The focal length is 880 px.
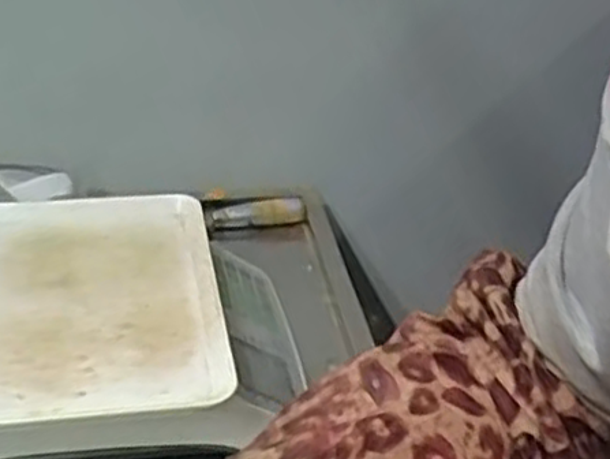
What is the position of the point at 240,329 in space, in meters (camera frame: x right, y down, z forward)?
(-0.050, 0.078, 0.683)

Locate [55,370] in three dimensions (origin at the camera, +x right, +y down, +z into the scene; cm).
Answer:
(-16.8, 9.5, 58.6)

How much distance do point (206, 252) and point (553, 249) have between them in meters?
0.381

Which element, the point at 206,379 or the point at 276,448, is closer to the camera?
the point at 276,448

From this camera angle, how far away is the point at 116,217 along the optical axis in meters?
0.749

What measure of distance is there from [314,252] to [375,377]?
1.522 feet

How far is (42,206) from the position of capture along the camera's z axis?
763 mm

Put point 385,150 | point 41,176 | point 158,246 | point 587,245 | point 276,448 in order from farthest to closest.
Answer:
point 385,150 → point 41,176 → point 158,246 → point 276,448 → point 587,245

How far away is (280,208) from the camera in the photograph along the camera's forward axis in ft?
2.977

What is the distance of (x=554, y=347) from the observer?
38.5cm

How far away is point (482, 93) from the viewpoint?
1.043 meters

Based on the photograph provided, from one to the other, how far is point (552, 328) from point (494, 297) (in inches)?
2.13

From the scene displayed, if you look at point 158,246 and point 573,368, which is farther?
point 158,246

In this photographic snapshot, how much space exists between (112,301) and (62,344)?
58 mm

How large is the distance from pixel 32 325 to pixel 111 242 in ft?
0.386

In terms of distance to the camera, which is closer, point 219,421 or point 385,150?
point 219,421

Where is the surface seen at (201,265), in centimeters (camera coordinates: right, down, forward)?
(-8.1, 2.8, 68.8)

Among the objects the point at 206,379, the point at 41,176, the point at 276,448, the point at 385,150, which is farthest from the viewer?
the point at 385,150

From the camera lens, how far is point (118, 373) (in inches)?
23.15

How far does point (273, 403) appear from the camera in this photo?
0.627 meters

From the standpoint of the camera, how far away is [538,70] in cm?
102.0

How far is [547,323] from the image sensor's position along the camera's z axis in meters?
0.383

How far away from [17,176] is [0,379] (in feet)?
1.002
